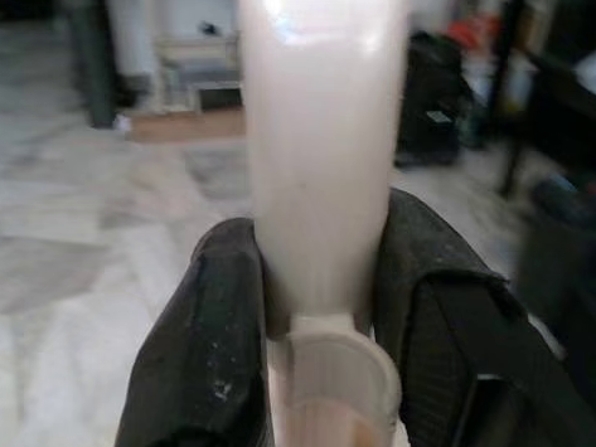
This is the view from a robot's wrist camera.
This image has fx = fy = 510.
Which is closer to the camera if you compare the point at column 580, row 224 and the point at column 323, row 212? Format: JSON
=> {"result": "point at column 323, row 212"}
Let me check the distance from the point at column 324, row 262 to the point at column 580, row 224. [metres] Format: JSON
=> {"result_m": 1.126}
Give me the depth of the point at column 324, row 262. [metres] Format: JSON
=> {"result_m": 0.076}
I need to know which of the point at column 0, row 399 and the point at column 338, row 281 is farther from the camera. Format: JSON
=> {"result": "point at column 0, row 399"}
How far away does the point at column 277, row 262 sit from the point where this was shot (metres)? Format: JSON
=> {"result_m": 0.079}
